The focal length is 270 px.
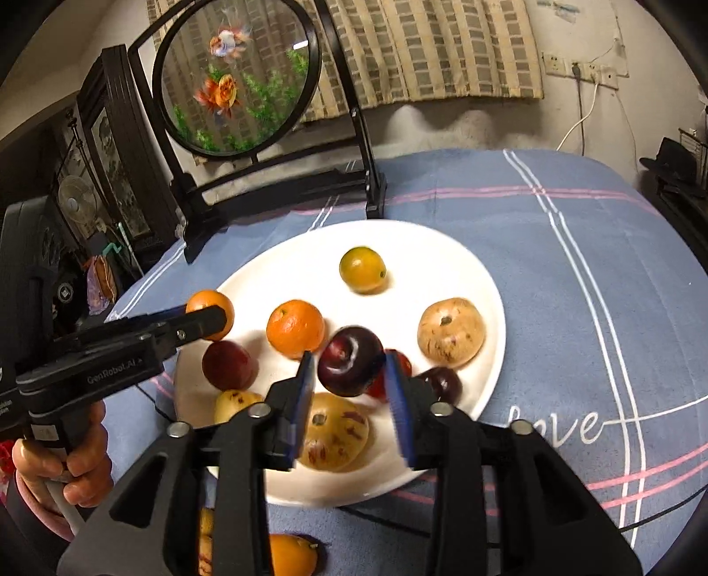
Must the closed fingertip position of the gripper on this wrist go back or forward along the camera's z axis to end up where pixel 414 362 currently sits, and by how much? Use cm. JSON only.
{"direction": "forward", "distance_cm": 4.3}

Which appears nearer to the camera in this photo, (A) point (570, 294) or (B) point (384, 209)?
(A) point (570, 294)

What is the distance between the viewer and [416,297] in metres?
0.213

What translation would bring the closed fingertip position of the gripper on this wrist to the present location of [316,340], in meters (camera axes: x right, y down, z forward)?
(-0.026, 0.000, 0.064)

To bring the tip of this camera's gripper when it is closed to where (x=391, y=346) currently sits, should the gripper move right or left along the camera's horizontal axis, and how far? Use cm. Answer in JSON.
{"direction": "right", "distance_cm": 2.8}

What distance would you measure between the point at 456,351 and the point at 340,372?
70mm

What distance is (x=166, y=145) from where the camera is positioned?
35.8 centimetres

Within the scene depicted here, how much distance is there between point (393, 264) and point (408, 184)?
203 millimetres

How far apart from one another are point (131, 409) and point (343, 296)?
265 millimetres

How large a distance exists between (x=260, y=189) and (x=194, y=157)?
0.980 metres

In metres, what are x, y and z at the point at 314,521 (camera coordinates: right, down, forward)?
(-0.021, 0.132, 0.112)

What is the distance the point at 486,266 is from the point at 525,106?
86.8cm

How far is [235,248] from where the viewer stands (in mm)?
383

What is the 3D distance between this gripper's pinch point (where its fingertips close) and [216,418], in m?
0.094

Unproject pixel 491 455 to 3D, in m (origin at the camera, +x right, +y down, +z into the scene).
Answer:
(0.042, 0.050, 0.062)

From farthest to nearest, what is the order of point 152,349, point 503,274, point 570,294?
1. point 503,274
2. point 570,294
3. point 152,349

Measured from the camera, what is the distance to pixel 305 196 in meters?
0.396

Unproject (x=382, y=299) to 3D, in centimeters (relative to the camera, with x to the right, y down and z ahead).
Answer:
(2.7, 0.8, 22.5)

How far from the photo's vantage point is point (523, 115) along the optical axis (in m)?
0.648

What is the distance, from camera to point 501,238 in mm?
235

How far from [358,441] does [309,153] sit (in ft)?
1.171

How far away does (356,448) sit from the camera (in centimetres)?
11.9

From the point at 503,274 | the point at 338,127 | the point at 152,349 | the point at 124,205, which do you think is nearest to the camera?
the point at 152,349

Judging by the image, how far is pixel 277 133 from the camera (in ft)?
1.088

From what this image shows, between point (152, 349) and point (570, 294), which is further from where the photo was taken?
point (570, 294)

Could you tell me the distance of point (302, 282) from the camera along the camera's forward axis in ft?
0.885

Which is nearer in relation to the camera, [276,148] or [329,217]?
[329,217]
